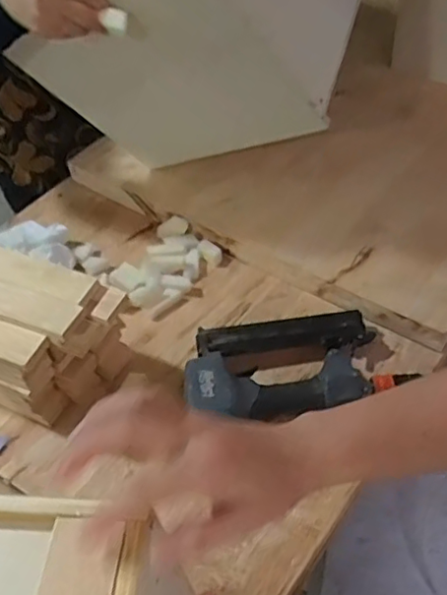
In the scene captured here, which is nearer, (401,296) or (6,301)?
(6,301)

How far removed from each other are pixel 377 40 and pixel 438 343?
649 millimetres

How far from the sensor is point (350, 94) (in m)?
1.073

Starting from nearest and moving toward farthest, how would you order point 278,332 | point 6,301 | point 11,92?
point 6,301, point 278,332, point 11,92

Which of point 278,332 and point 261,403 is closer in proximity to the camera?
point 261,403

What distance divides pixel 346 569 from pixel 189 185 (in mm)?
903

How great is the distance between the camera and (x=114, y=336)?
2.381 feet

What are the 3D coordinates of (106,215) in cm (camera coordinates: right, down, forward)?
(-17.6, -11.6, 97.8)

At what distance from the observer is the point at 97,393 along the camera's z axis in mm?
732

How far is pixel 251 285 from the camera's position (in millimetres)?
833

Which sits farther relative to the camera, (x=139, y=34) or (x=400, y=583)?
(x=400, y=583)

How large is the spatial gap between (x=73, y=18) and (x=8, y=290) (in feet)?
0.895

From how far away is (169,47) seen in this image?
69.8 cm

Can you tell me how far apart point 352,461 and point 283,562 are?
0.259 metres

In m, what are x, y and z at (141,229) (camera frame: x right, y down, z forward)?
(-0.118, -0.092, 0.935)

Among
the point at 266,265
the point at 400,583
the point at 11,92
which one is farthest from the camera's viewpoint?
the point at 400,583

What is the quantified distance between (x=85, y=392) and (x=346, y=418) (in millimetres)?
433

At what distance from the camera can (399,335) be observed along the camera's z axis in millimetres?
744

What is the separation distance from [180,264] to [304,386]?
27.8cm

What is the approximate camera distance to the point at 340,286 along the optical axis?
2.516ft

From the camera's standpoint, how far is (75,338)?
0.636 m

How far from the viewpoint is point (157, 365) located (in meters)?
0.738

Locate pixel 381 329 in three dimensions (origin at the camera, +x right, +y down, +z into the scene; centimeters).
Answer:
(20.7, 4.5, 75.7)
